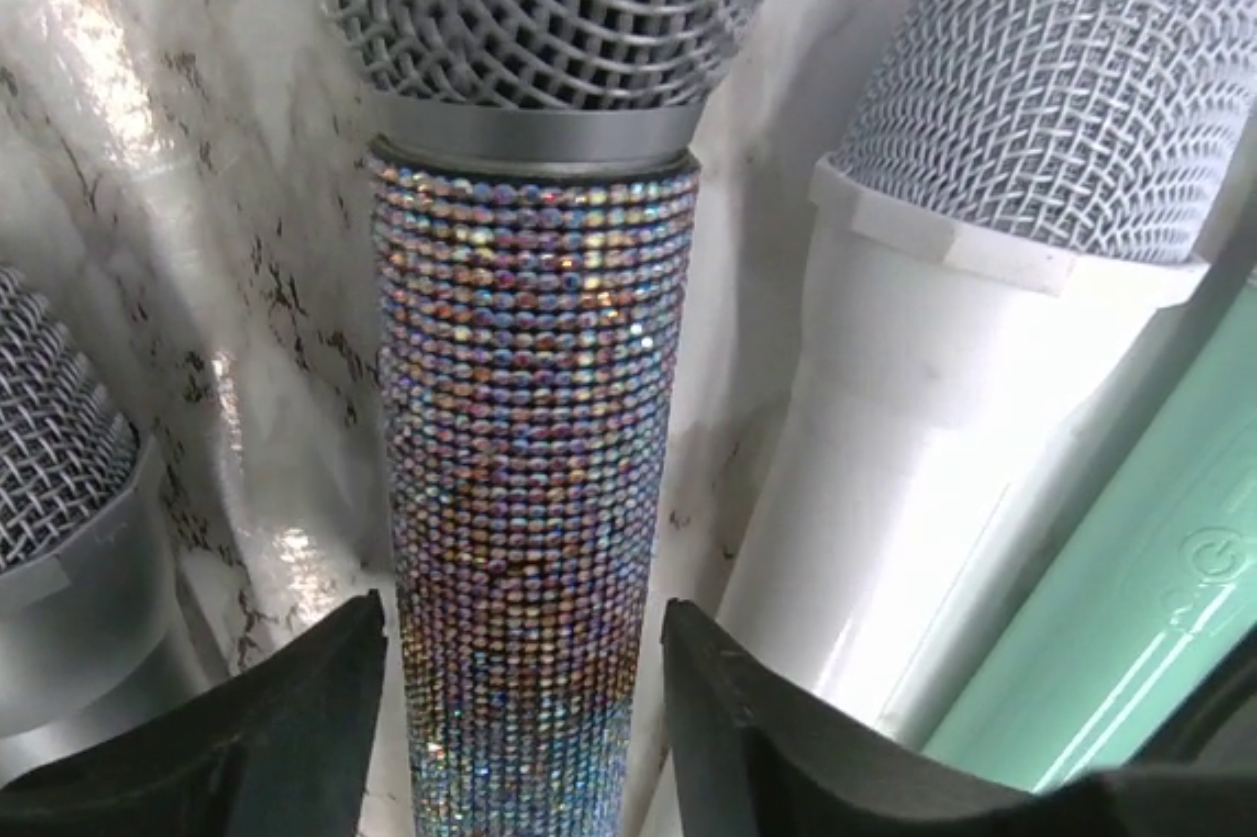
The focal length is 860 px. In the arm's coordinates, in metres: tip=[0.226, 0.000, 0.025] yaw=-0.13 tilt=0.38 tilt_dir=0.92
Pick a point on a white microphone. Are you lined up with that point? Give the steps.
White microphone: at (1016, 192)
Going straight down, the gripper lands at: (522, 619)
Error right in the picture ≈ 0.053 m
Error up in the picture ≈ 0.074 m
Picture right, in the arm's axes = (cos(yaw), sin(yaw)) = (cos(-0.13), sin(-0.13)) = (0.992, -0.130)
Picture up, in the arm's axes = (-sin(yaw), cos(yaw)) = (0.130, 0.992)
Move = error right × picture right + error up × picture up = 0.053 × (0.992, -0.130) + 0.074 × (0.130, 0.992) = (0.062, 0.067) m
Goal = tip + move = (0.226, 0.000) + (0.062, 0.067) = (0.288, 0.067) m
Distance to move = √(0.062² + 0.067²) = 0.091 m
Lined up (within 0.02 m)? 0.091 ≥ 0.02, so no
